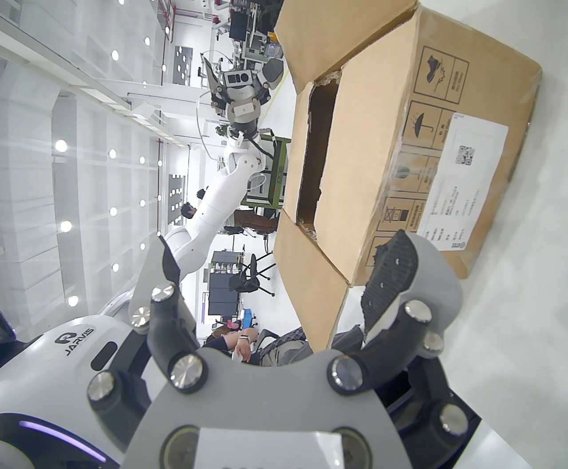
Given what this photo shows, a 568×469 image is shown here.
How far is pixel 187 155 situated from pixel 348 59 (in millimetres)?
7569

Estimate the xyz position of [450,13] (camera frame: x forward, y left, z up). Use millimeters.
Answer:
(247, -245, 293)

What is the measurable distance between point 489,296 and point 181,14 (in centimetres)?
824.2

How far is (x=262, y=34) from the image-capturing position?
155.70 inches

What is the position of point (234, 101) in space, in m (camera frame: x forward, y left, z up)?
(0.398, 0.077, 0.237)

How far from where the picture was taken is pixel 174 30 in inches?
215.64

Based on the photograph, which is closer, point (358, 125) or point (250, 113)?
point (358, 125)

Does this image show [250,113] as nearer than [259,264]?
Yes

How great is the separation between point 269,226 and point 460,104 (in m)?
3.263

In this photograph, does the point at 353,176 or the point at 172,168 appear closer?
the point at 353,176

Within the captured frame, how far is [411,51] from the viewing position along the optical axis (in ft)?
0.463

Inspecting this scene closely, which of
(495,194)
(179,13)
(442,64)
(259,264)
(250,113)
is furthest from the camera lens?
(179,13)

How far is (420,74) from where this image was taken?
0.483 feet

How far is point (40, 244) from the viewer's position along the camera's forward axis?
3.826 metres

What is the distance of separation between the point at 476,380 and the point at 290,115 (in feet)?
12.113

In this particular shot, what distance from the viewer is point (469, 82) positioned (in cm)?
15.4

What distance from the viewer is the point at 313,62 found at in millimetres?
305

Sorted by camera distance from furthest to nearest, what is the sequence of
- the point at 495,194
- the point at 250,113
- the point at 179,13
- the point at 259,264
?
the point at 179,13, the point at 259,264, the point at 250,113, the point at 495,194

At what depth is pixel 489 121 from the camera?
0.167 m

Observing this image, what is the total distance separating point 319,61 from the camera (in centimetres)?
28.4

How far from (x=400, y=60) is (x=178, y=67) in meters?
7.671

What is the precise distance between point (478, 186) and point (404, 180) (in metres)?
0.087

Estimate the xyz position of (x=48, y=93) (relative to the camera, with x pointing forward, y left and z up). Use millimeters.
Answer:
(3324, 3941, 2309)
